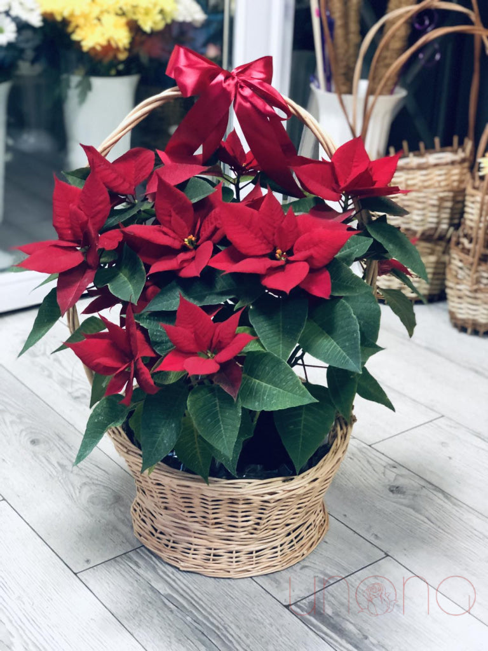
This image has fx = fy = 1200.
For the log: distance between the white flower pot near <97, 115> and the red poinsettia flower near <280, 246>?
1.04 m
would the white flower pot near <97, 115> be more than 0.2 m across
Answer yes or no.
no
I'm about to grab the red satin bow near <245, 108>. How wide is it?
0.15 m
length the wicker basket near <227, 506> please
0.56 m
Next: overall length of the woven basket rim near <237, 482>.
0.25 m
What depth does the camera see the red satin bow near <245, 108> at?
1.28 m
